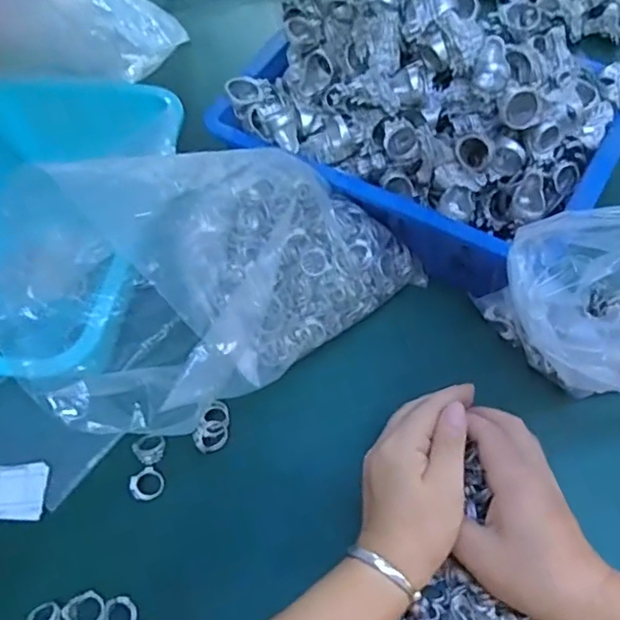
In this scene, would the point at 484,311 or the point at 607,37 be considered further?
the point at 607,37

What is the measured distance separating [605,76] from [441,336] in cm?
23.8

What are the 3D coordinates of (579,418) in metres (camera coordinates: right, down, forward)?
(0.199, 0.080, 0.419)

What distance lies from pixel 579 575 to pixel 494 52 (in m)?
0.34

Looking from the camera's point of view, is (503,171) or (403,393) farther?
(403,393)

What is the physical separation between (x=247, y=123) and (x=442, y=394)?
0.26 m

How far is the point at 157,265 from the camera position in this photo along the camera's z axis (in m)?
0.42

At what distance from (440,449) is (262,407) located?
0.16 metres

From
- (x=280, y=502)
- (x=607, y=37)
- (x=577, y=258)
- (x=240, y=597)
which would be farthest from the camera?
(x=607, y=37)

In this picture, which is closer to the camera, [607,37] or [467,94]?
[467,94]

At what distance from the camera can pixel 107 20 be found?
585 mm

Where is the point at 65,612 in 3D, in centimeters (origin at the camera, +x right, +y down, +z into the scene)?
(-15.5, 19.5, 39.7)

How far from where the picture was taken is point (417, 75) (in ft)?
1.42

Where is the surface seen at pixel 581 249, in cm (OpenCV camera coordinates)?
(15.5, -3.4, 32.8)

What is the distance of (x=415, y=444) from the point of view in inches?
13.99

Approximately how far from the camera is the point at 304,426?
46.6 centimetres

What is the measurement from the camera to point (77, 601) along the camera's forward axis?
1.315 ft

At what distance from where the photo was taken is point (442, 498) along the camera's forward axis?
0.33 metres

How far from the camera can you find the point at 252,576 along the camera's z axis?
0.41m

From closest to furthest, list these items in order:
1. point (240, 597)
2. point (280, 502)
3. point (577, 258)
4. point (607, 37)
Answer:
point (577, 258), point (240, 597), point (280, 502), point (607, 37)

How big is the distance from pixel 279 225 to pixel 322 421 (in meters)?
0.15

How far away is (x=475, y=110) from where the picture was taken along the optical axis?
430 millimetres

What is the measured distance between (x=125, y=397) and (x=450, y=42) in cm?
30.9
